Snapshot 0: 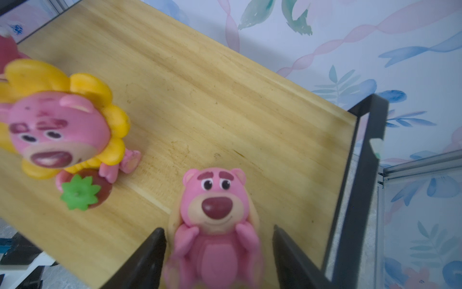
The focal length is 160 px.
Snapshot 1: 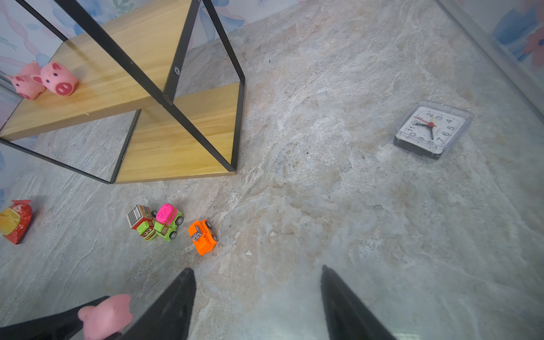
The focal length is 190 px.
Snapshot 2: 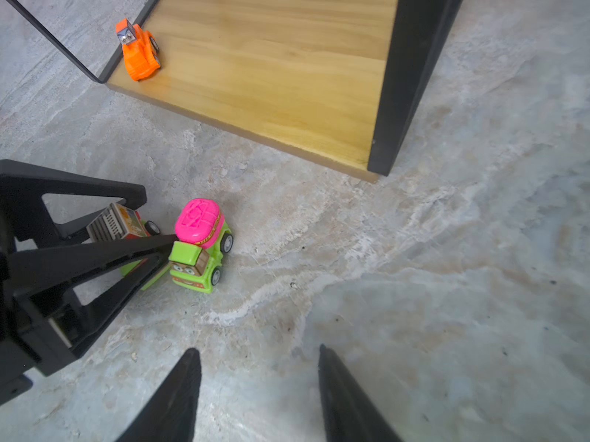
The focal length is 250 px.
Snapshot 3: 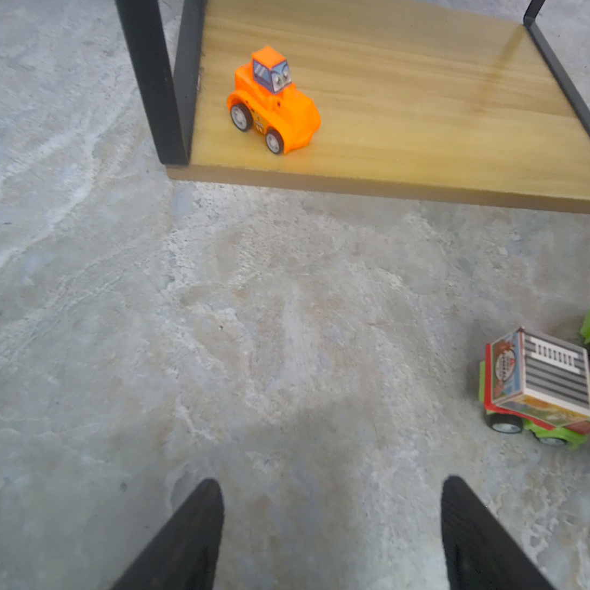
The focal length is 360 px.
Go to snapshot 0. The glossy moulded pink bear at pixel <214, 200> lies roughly 1in from the fingertips.
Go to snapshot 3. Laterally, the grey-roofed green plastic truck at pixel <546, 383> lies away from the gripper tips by 3in right.
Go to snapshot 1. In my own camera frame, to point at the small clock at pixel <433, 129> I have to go up.
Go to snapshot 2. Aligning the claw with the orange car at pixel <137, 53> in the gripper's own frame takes 4in left and 4in up.
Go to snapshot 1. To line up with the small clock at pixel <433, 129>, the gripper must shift right.
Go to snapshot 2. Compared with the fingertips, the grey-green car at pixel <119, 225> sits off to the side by 4in left.
